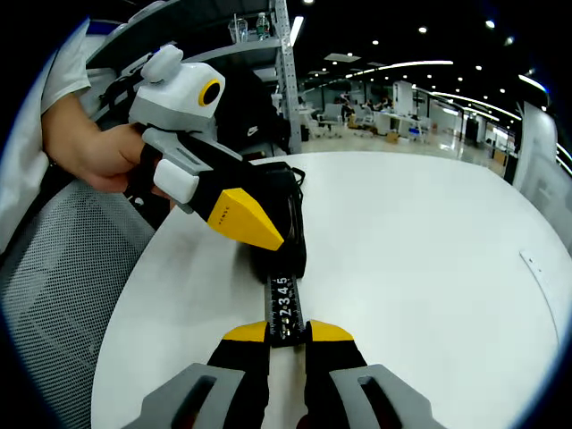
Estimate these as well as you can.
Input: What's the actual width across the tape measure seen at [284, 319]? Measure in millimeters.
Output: 24 millimeters
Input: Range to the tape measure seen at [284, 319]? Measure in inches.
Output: 4.4 inches
